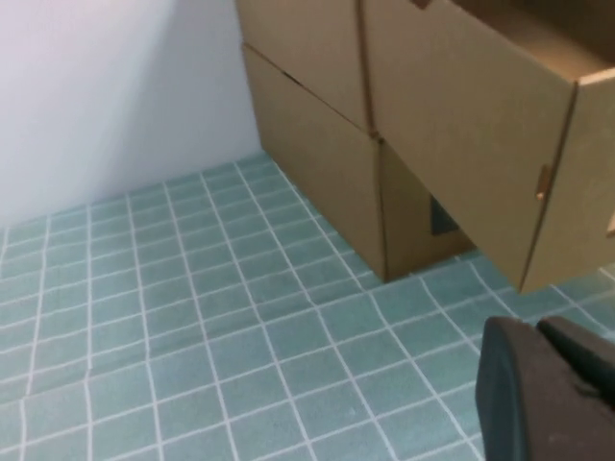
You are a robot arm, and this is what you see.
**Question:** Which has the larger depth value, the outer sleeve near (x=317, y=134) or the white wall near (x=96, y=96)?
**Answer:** The white wall.

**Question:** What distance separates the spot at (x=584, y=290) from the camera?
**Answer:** Approximately 18.6 inches.

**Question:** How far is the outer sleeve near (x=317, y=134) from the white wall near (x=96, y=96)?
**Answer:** Approximately 11.0 inches.

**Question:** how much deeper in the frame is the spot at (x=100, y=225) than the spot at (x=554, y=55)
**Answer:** Approximately 6.9 inches.

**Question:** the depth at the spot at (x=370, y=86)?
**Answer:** Approximately 16.0 inches.

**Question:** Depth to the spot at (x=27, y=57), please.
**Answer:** Approximately 24.1 inches.

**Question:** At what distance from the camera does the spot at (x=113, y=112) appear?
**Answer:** Approximately 26.6 inches.

